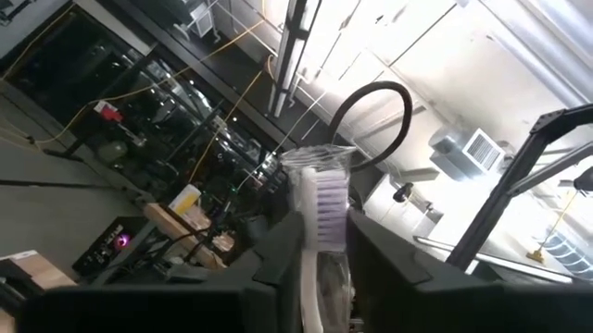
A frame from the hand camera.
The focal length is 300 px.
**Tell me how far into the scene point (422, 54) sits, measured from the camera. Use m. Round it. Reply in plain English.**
Point (422, 54) sits 2.56 m from the camera.

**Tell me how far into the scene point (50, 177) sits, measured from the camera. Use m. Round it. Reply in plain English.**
Point (50, 177) sits 3.22 m from the camera.

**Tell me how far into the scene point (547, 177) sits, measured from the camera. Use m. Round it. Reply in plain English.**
Point (547, 177) sits 0.64 m from the camera.

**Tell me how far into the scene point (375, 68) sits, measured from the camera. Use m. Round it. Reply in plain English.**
Point (375, 68) sits 3.10 m from the camera.

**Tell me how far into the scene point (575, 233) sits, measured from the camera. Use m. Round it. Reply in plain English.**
Point (575, 233) sits 2.63 m from the camera.

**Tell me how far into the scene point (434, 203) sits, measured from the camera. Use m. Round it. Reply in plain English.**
Point (434, 203) sits 4.58 m from the camera.

